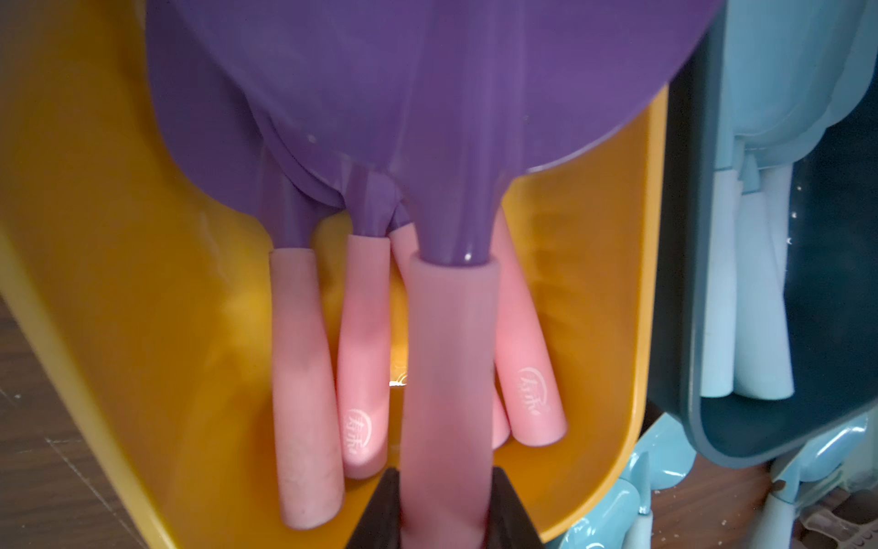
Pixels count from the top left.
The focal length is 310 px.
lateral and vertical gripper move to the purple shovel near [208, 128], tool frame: 7.7 cm left and 8.6 cm up
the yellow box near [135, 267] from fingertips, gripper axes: 8.8 cm left, 5.3 cm up and 2.0 cm forward
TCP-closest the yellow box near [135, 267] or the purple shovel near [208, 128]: The yellow box
